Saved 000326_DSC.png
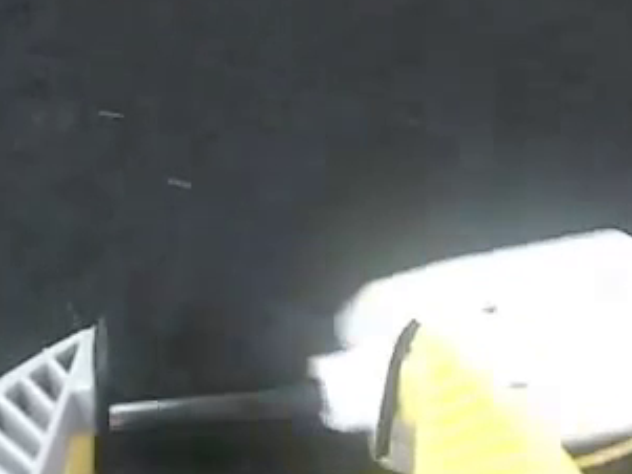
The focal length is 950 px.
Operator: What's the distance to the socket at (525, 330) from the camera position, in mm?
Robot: 151 mm
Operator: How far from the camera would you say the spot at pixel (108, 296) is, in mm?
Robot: 157 mm
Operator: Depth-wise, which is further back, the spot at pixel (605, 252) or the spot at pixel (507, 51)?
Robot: The spot at pixel (507, 51)
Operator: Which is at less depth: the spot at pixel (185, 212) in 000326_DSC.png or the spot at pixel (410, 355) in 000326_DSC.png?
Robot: The spot at pixel (410, 355) in 000326_DSC.png
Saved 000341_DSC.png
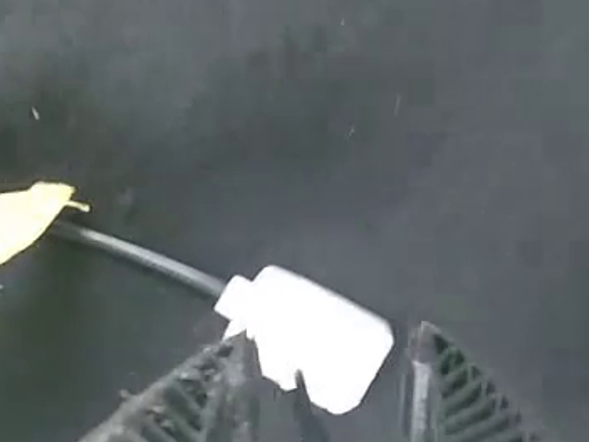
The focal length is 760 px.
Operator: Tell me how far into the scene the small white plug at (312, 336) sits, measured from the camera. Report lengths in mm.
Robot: 255 mm
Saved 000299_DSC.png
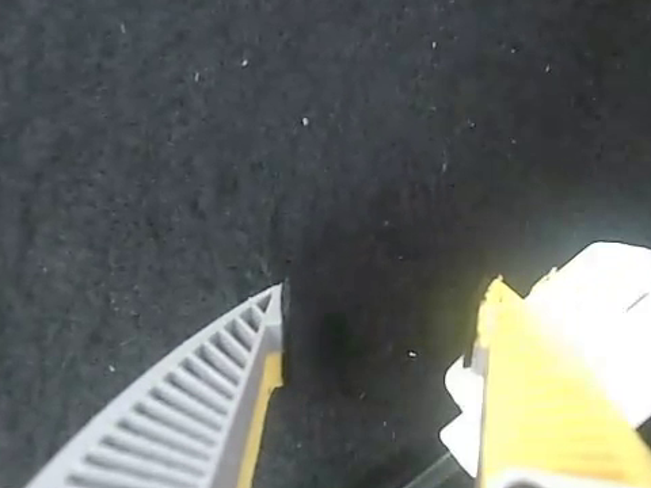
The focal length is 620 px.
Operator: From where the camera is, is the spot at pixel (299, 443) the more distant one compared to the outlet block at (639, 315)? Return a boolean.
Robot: True
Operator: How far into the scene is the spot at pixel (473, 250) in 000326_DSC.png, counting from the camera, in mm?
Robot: 177 mm
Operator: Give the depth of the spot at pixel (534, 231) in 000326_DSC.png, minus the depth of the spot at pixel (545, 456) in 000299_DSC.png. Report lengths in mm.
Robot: 100 mm
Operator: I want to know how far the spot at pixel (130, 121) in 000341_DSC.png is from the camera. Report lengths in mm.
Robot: 250 mm
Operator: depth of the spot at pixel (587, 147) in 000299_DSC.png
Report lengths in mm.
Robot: 139 mm
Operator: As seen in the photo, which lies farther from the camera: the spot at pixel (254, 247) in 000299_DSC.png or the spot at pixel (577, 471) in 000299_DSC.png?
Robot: The spot at pixel (254, 247) in 000299_DSC.png
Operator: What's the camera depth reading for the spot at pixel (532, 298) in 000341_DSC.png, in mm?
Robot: 262 mm
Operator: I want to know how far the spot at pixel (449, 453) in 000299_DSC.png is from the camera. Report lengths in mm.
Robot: 140 mm
